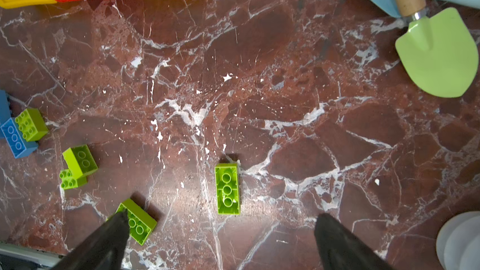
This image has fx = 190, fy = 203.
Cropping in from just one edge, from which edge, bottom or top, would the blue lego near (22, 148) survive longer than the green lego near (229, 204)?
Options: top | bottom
bottom
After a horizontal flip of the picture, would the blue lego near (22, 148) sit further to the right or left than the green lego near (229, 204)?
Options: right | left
right
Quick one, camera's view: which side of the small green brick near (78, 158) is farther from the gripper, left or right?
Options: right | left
left
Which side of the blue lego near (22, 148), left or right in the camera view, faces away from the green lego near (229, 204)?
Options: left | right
left
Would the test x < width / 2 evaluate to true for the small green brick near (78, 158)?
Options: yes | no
yes
